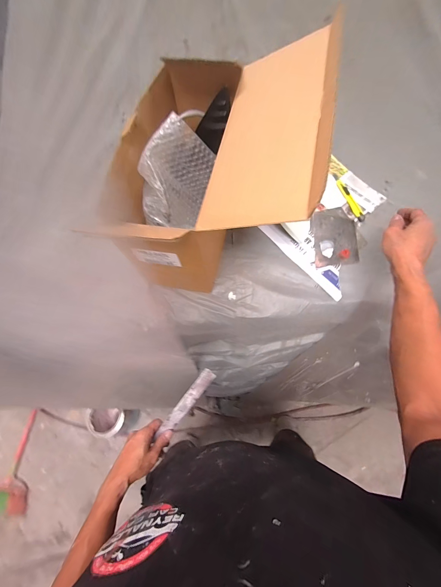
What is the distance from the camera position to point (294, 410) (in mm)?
1320

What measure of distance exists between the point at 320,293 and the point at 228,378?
20.45 inches

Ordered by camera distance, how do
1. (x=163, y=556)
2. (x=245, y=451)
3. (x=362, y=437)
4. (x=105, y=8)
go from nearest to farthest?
(x=163, y=556), (x=245, y=451), (x=105, y=8), (x=362, y=437)

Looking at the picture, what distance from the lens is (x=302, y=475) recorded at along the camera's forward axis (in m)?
0.288

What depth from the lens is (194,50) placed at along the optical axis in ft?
2.086

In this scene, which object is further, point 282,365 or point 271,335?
point 282,365

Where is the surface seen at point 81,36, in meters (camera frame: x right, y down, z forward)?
(-0.343, -0.631, 0.618)

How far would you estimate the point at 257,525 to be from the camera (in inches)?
8.66

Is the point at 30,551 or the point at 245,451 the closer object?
the point at 245,451

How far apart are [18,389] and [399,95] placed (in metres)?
2.012

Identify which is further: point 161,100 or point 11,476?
point 11,476

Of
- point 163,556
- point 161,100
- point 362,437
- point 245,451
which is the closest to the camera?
point 163,556

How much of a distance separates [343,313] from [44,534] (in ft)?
5.743

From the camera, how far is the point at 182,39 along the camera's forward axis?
0.635 metres

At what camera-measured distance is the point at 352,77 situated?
64.2 centimetres

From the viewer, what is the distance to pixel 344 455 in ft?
3.965

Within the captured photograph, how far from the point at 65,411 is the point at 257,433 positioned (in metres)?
1.033

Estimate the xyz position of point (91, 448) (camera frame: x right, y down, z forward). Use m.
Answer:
(-0.665, 0.802, 1.297)

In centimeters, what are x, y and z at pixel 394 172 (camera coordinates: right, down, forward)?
(44.4, -30.9, 64.2)

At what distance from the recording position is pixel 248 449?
389 mm

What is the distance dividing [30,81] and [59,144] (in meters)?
0.185

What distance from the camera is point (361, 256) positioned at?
22.10 inches

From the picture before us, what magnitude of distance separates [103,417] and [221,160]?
1376 mm
